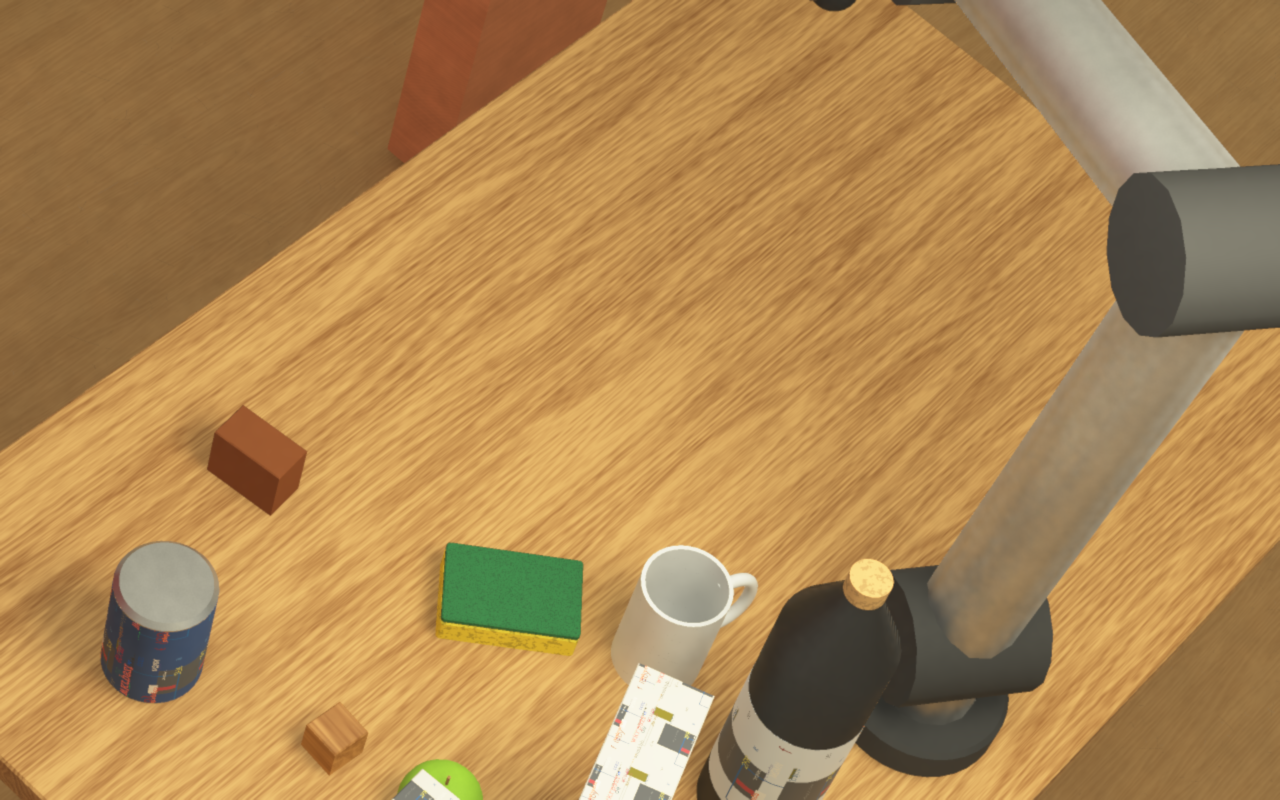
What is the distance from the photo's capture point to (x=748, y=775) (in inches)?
87.78

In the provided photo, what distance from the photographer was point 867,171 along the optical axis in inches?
106.73

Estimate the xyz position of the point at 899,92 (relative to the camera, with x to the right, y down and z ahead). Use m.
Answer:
(0.229, -0.271, 2.773)

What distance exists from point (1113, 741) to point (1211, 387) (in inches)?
35.55

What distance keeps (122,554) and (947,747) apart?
2.066ft

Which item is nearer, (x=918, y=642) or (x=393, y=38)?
(x=918, y=642)

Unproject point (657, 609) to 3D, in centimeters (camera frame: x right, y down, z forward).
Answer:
(1.3, 15.2, 228.0)

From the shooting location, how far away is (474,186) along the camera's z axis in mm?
2603

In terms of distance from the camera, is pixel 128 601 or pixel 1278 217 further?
pixel 128 601

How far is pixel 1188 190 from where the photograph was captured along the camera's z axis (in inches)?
73.03

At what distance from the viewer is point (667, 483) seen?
247.4 centimetres

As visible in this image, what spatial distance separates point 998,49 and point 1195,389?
27.7 cm

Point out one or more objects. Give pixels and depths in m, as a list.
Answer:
- can (159, 621): 2.173 m
- sponge (509, 599): 2.343 m

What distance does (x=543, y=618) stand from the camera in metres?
2.340

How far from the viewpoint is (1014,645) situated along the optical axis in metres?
2.283

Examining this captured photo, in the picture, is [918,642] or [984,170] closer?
[918,642]

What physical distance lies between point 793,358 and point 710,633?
0.351 metres

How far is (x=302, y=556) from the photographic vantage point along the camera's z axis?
7.743 feet
